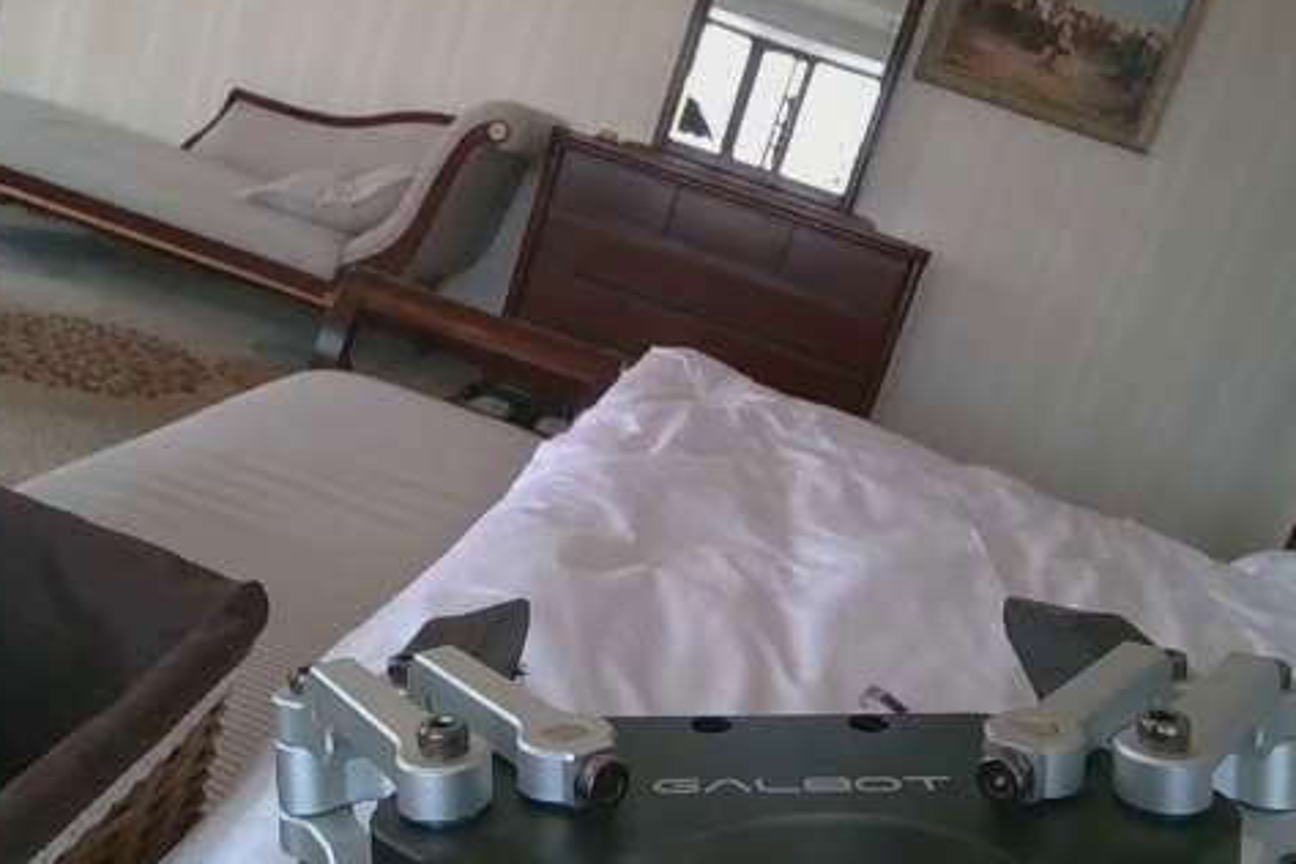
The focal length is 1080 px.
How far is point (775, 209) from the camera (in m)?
3.04
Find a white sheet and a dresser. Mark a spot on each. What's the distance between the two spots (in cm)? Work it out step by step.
White sheet: pixel (725, 545), depth ~ 94.5 cm
Dresser: pixel (654, 250), depth ~ 309.0 cm
Gap across the image ~ 53.8 cm
Depth gap = 309.0 - 94.5 = 214.5 cm
Total distance = sqrt(gap across the image**2 + depth gap**2) = sqrt(53.8**2 + 214.5**2) = 221.1 cm
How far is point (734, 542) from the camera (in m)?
0.96
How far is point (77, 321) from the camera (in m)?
2.73
